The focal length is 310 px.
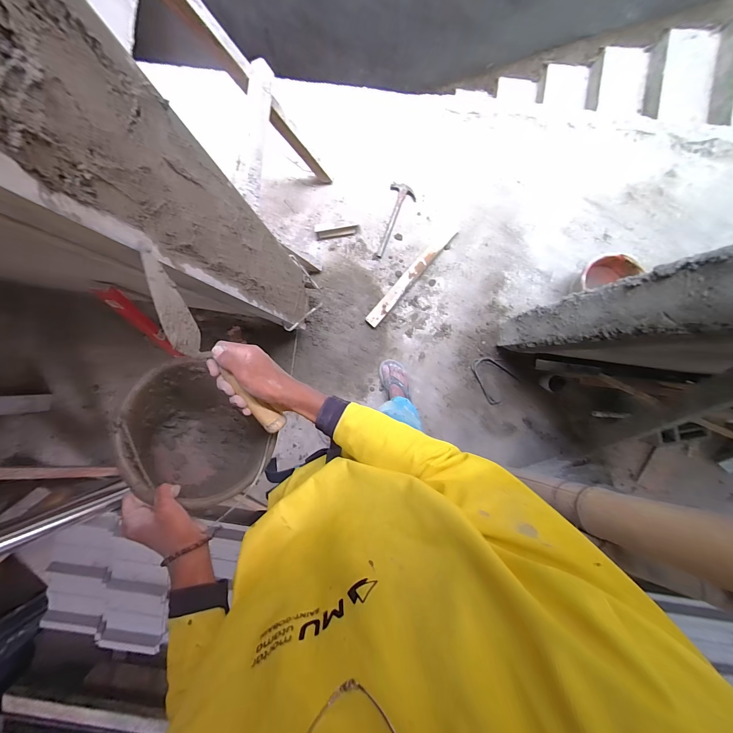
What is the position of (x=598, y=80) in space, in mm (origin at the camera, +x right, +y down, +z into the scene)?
(1406, -1729, 1906)

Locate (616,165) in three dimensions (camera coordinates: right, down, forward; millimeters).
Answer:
(992, -795, 1248)

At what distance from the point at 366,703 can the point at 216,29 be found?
1237 millimetres

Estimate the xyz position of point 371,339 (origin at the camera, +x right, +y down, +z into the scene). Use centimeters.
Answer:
(2.1, -11.3, 133.7)

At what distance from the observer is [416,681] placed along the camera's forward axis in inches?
6.86

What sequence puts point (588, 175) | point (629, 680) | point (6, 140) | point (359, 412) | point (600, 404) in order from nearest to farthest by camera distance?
1. point (629, 680)
2. point (6, 140)
3. point (359, 412)
4. point (600, 404)
5. point (588, 175)

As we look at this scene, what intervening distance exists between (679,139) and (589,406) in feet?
3.666

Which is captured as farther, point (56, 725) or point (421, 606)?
point (56, 725)

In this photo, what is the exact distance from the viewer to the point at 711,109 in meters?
1.653

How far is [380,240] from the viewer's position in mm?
1326

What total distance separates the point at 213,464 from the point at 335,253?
1.005m

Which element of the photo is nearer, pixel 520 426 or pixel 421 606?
pixel 421 606

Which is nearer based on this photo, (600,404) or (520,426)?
(600,404)

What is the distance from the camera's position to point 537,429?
48.62 inches

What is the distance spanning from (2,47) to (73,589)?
176.0 cm

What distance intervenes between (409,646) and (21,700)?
6.532 feet

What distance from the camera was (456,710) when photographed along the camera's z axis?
156mm

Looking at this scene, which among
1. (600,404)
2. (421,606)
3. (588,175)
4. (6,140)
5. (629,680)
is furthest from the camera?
(588,175)

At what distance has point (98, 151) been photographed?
12.20 inches

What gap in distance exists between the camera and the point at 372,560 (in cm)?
27.8

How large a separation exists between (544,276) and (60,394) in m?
2.092

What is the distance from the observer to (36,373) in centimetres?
130.8

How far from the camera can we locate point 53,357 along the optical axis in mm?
1324
